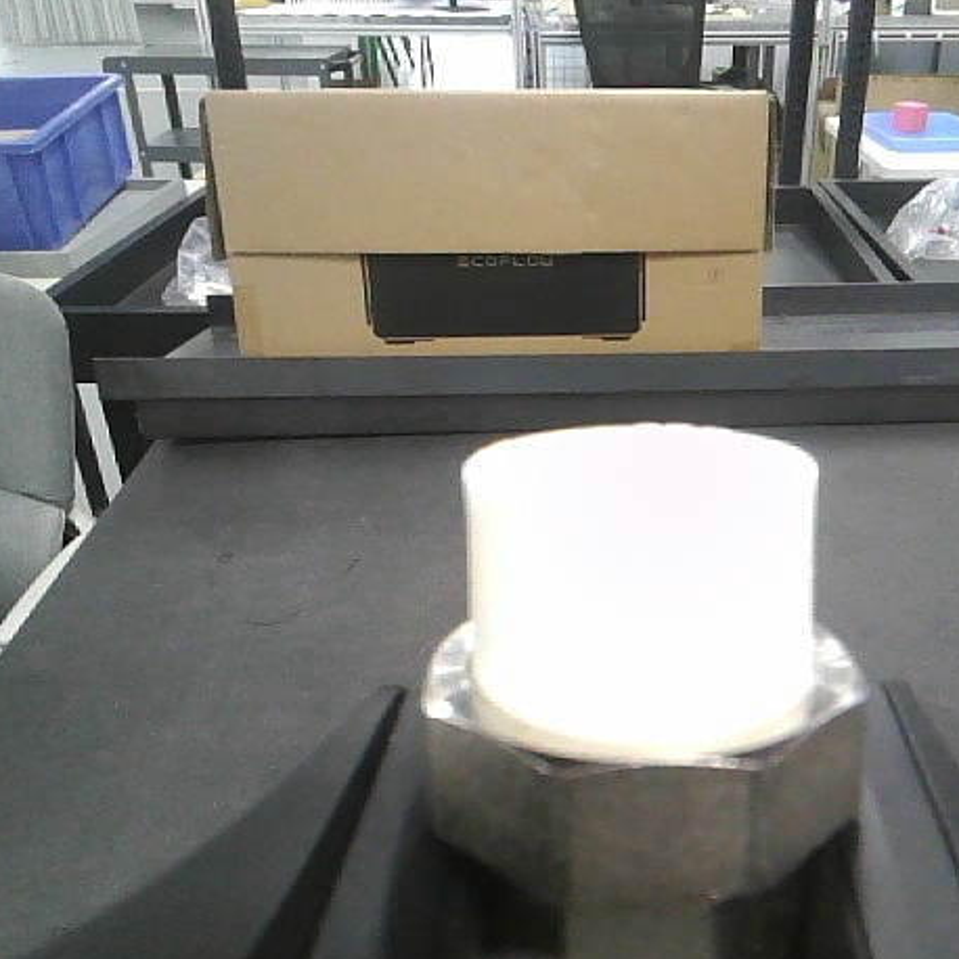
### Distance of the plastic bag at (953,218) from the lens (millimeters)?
1430 millimeters.

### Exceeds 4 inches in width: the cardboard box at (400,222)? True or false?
True.

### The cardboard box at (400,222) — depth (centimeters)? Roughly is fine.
88 centimeters.

